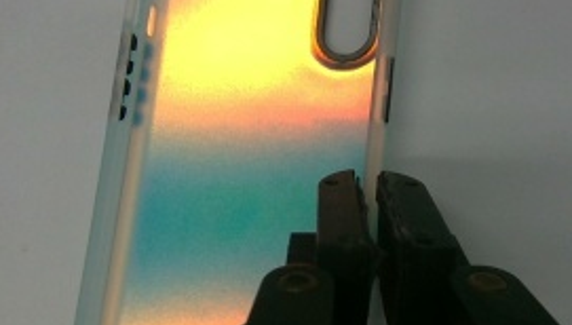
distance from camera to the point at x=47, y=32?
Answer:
around 14.9 cm
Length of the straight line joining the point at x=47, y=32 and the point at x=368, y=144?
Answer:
around 10.6 cm
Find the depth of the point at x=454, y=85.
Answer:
around 10.8 cm
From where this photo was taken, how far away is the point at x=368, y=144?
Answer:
around 11.3 cm
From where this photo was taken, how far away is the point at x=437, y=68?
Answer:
around 11.0 cm
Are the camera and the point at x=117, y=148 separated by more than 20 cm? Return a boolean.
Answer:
false
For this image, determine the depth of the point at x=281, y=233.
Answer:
around 11.7 cm
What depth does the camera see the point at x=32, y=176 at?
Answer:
around 14.4 cm
